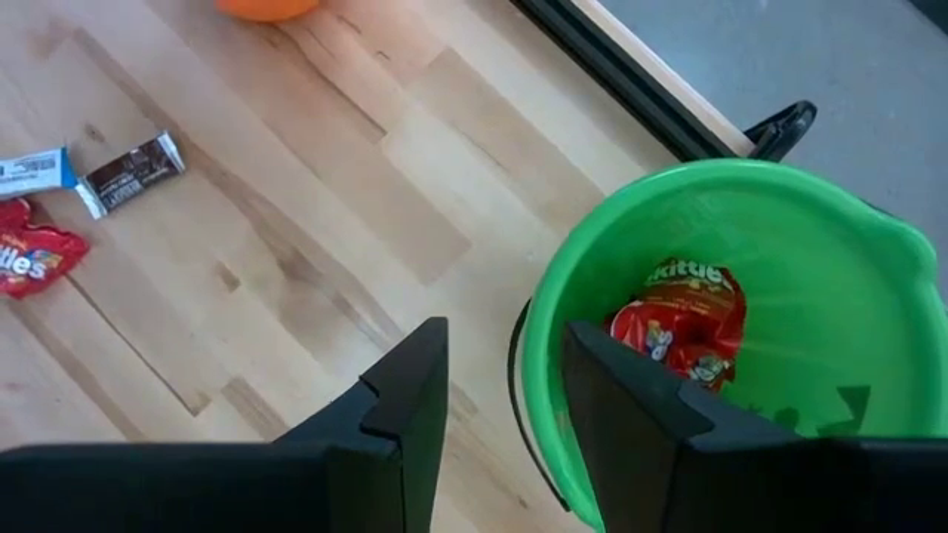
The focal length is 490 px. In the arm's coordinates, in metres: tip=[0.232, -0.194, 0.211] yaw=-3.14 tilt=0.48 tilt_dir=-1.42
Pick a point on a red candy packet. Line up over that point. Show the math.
Red candy packet: at (679, 323)
Spot straight below the gripper: (512, 327)
Gap right in the picture ≈ 0.089 m
Gap up in the picture ≈ 0.004 m
Picture right, in the arm's axes = (cos(yaw), sin(yaw)) = (cos(-3.14), sin(-3.14)) = (-1.000, -0.002)
Picture up, in the arm's axes = (-sin(yaw), cos(yaw)) = (0.002, -1.000)
Move = gap right × picture right + gap up × picture up = 0.089 × (-1.000, -0.002) + 0.004 × (0.002, -1.000) = (-0.089, -0.004) m
Target = tip + move = (0.232, -0.194) + (-0.089, -0.004) = (0.143, -0.198) m
Distance to move = √((-0.089)² + (-0.004)²) = 0.089 m
Already lined up (within 0.02 m)? 0.089 ≥ 0.02, so no
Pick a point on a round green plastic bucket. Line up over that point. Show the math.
Round green plastic bucket: at (831, 264)
Spot straight below the gripper: (512, 327)
Gap right in the picture ≈ 0.144 m
Gap up in the picture ≈ 0.031 m
Picture right, in the arm's axes = (cos(yaw), sin(yaw)) = (cos(-3.14), sin(-3.14)) = (-1.000, -0.002)
Picture up, in the arm's axes = (-sin(yaw), cos(yaw)) = (0.002, -1.000)
Move = gap right × picture right + gap up × picture up = 0.144 × (-1.000, -0.002) + 0.031 × (0.002, -1.000) = (-0.144, -0.031) m
Target = tip + move = (0.232, -0.194) + (-0.144, -0.031) = (0.088, -0.225) m
Distance to move = √((-0.144)² + (-0.031)²) = 0.147 m
Already lined up (within 0.02 m)? 0.147 ≥ 0.02, so no
